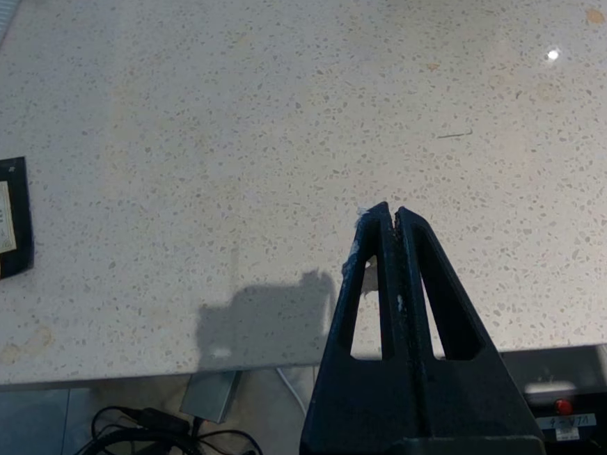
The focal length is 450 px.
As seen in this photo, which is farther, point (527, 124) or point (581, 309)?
point (527, 124)

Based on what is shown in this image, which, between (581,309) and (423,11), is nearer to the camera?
(581,309)

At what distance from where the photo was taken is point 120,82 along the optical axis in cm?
37.1

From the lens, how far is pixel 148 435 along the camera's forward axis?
1141 millimetres

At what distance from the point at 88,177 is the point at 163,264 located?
0.306 ft

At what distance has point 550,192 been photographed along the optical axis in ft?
0.965

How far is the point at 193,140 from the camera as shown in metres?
0.346

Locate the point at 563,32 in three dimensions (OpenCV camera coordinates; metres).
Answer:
(0.200, -0.151, 0.327)

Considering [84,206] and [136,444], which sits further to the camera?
[136,444]

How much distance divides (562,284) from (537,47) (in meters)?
0.183

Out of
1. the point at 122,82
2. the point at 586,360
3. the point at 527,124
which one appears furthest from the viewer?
the point at 586,360

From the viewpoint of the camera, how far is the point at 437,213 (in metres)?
0.303

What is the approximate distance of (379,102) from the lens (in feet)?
1.092

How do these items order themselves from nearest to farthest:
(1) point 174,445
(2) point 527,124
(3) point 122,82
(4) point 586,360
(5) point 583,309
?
(5) point 583,309
(2) point 527,124
(3) point 122,82
(4) point 586,360
(1) point 174,445

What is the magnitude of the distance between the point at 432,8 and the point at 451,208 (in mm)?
168

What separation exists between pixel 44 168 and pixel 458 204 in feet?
1.013

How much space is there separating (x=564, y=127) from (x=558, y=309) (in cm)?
13.2

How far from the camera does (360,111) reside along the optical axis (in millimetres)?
333

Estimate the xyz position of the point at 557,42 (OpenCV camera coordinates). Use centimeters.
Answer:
(19.4, -14.2, 32.6)

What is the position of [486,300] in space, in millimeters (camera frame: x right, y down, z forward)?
(120, 48, 281)

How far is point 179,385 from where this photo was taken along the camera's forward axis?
4.002 feet

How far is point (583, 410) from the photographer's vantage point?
0.786 m

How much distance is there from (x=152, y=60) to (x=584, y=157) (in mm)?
336
